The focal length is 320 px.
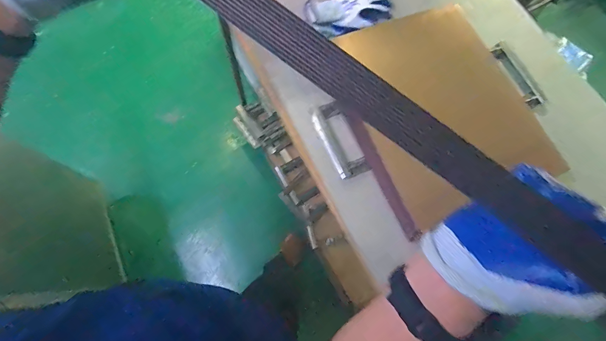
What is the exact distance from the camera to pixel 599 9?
5.598 feet

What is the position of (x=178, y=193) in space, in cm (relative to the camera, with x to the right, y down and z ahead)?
(-62.1, 11.4, 153.9)

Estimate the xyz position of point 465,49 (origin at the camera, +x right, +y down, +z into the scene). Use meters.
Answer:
(0.325, -0.244, 0.650)

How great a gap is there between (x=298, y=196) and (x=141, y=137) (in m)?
0.890

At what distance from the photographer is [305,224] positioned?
1.315 m

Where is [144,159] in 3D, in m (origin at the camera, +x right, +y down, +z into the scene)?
(-0.812, -0.056, 1.579)

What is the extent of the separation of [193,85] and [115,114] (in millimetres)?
411

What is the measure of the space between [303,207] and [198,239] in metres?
0.516

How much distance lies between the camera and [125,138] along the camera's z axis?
5.124 ft

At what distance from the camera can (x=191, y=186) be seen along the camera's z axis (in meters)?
1.545

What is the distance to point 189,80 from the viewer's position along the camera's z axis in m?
1.552

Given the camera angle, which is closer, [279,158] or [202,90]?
[279,158]

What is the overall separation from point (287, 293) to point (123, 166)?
40.33 inches

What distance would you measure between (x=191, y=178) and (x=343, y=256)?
0.833 metres

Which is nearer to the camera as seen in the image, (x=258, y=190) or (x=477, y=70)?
(x=477, y=70)

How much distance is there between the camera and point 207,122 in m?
1.600

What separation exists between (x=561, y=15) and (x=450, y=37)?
1742 mm

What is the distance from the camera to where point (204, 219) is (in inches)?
58.42

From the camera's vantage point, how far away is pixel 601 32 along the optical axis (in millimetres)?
1730

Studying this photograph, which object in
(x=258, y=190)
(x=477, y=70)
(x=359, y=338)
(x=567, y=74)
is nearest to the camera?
(x=359, y=338)

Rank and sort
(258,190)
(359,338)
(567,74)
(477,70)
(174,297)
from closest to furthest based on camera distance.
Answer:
(359,338)
(174,297)
(477,70)
(567,74)
(258,190)

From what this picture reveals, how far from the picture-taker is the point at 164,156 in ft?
5.225

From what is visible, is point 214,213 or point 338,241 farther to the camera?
point 214,213
